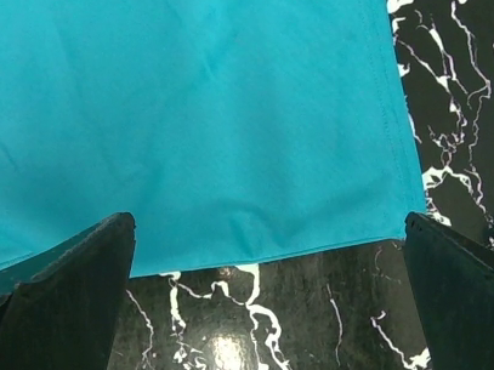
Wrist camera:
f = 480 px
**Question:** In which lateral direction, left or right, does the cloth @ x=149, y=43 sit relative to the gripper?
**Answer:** left

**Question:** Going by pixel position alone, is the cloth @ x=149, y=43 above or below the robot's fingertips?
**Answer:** above

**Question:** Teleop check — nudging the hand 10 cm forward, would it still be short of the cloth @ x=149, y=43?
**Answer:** yes

